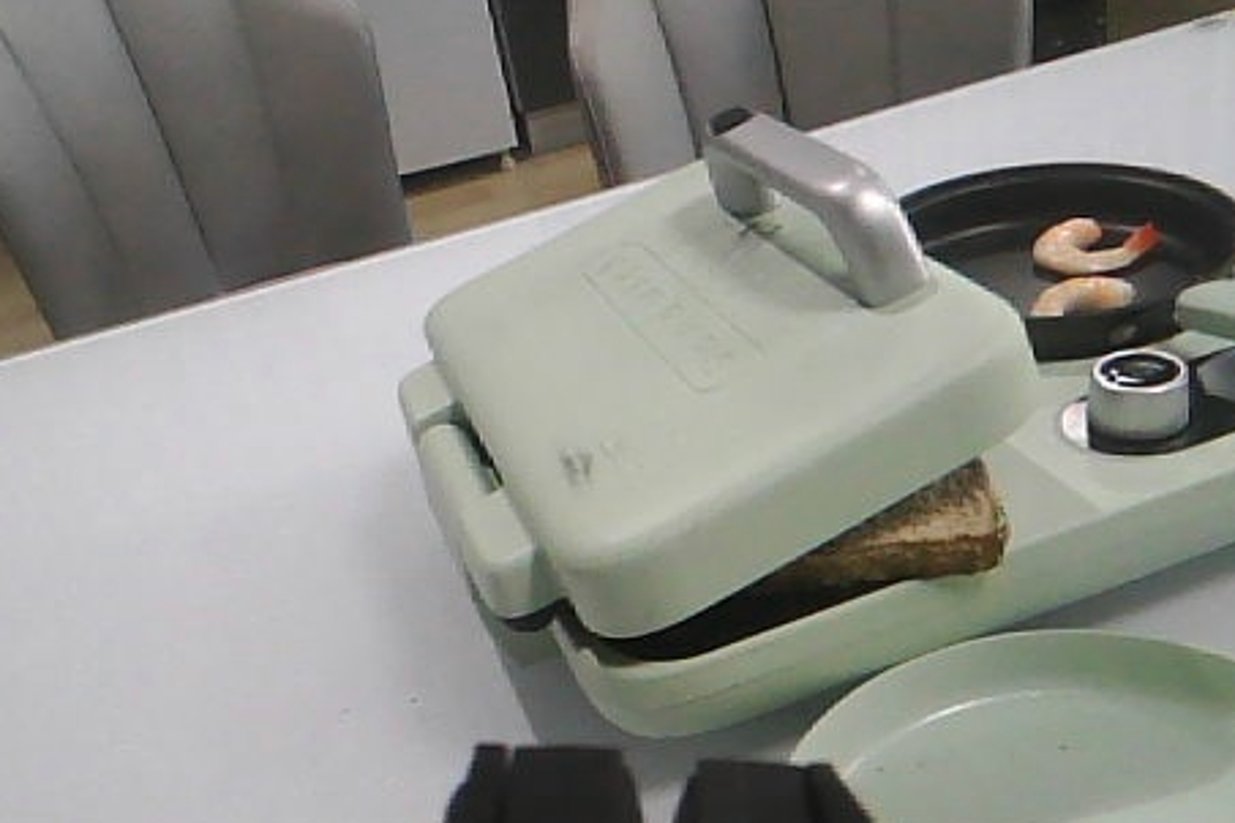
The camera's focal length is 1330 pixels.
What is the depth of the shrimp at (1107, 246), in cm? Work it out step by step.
Physical size ≈ 5.1 cm
Endpoints: (1034, 246), (1154, 246)
Size in the image = 1154 - 1034 = 120 px
Distance from the camera = focal length · physical size / size in the image = 1330 · 5.1 / 120 = 56.5 cm
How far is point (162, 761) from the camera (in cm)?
50.1
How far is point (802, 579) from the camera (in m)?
0.420
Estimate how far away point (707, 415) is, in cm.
42.4
